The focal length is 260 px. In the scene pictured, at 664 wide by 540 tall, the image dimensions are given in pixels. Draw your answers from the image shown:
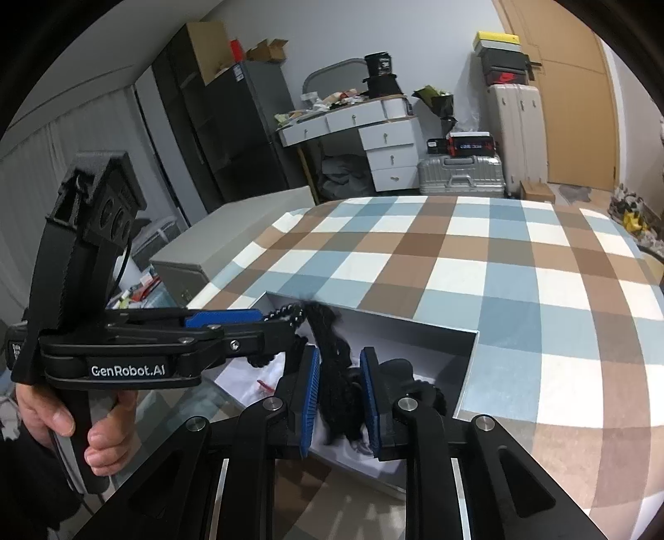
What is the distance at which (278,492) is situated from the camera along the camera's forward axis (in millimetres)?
135

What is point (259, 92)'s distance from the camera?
1453 mm

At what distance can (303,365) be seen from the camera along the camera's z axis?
0.100m

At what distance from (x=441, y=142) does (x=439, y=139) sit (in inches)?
1.69

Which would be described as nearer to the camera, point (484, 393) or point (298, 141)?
point (484, 393)

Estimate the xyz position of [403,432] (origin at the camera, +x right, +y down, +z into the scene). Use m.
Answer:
(0.020, 0.045, 0.069)

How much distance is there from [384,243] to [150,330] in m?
0.326

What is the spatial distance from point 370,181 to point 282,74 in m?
1.308

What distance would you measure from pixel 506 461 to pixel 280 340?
126 mm

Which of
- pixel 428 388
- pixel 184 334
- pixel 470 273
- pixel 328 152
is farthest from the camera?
pixel 328 152

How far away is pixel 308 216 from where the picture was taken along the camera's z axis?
550mm

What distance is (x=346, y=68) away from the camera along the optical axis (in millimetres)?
1410

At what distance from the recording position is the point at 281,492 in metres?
0.136

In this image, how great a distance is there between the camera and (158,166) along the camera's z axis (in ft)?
7.514

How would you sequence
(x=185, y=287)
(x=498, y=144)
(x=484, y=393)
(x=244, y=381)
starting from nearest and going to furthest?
1. (x=484, y=393)
2. (x=244, y=381)
3. (x=185, y=287)
4. (x=498, y=144)

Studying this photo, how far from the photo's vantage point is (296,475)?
14.6 cm

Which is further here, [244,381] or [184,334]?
[244,381]

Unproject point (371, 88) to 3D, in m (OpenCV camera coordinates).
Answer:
(0.203, -1.262, 1.248)

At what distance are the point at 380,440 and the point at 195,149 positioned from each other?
2862 mm

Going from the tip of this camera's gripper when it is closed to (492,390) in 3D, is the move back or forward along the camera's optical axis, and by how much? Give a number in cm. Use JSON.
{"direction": "forward", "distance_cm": 2.6}

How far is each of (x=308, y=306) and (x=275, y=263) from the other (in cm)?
29.4

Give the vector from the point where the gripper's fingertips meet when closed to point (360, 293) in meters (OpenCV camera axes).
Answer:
(0.024, -0.030, 0.164)

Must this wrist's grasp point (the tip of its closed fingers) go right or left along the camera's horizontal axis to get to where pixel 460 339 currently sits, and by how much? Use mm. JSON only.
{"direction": "right", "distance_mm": 71}

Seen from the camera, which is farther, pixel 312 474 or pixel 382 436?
pixel 312 474

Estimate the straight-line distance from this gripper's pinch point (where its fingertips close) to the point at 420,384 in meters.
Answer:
0.052

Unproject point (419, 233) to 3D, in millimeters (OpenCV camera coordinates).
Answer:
(121, -82, 365)

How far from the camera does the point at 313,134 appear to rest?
60.29 inches
